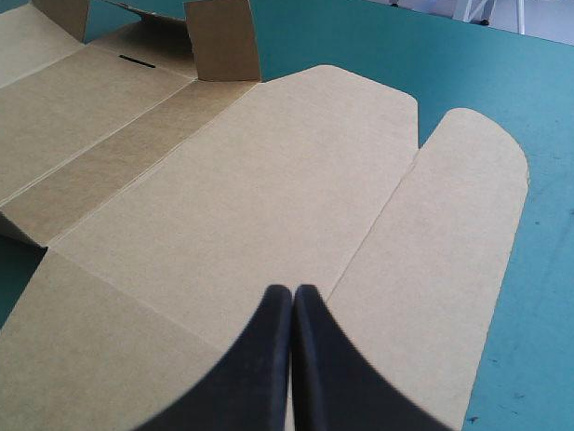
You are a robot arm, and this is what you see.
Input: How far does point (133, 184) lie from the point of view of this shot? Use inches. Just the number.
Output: 16
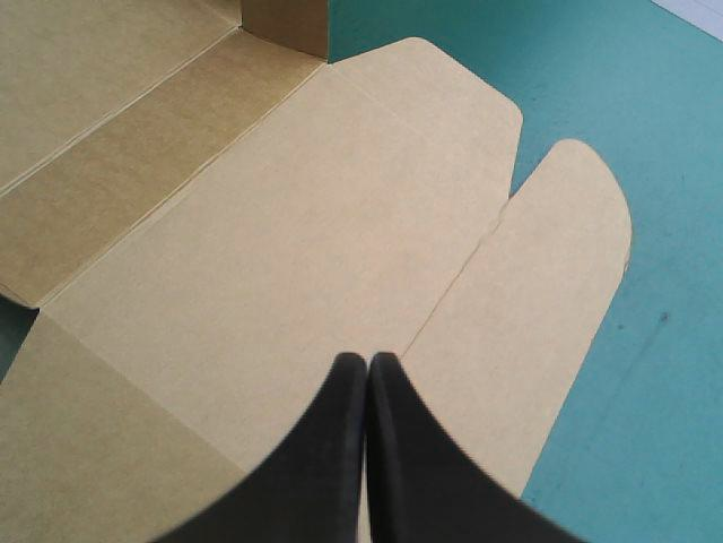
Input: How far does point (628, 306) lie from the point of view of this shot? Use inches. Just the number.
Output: 16
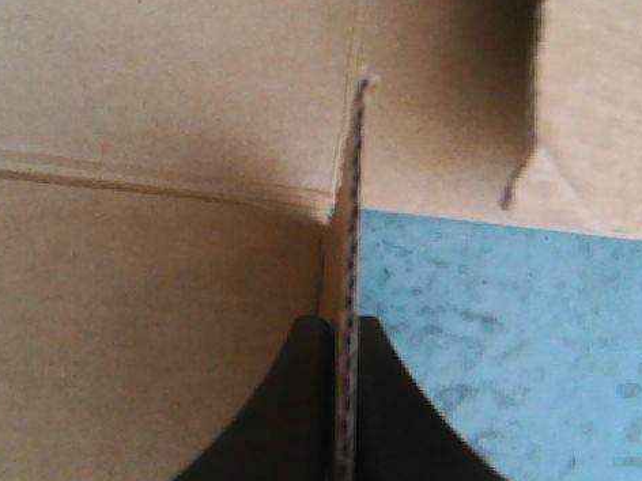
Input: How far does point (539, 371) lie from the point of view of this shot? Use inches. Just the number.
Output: 7
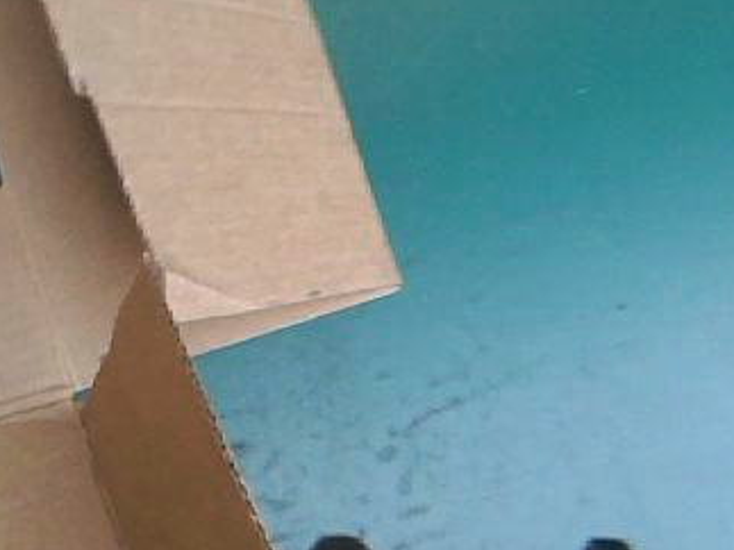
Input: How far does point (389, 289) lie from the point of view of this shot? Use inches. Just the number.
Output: 14
